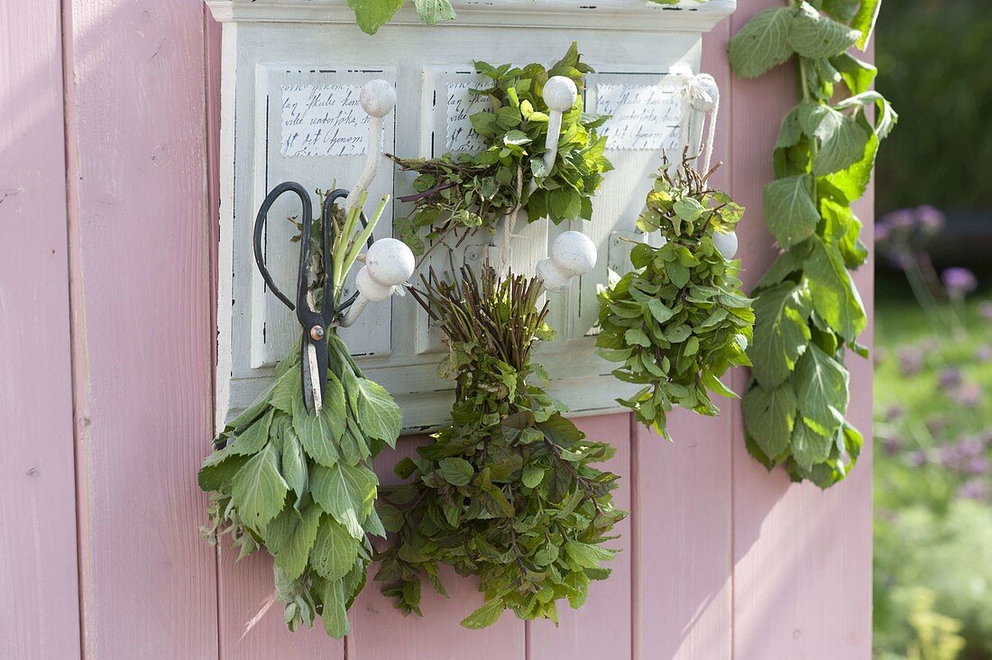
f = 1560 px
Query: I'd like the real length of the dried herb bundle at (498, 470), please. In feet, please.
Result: 0.9 ft
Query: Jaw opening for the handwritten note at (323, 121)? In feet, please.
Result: 0.2 ft
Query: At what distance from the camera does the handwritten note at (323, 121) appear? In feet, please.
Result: 4.1 ft
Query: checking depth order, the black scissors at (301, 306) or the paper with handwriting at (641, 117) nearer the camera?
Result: the black scissors
